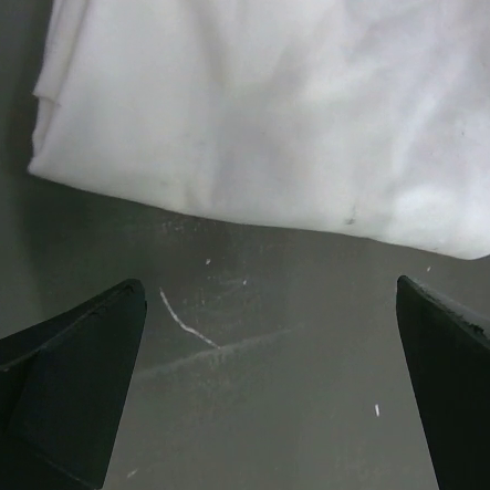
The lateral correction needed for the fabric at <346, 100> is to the right.
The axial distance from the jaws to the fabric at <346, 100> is 7.7 cm.
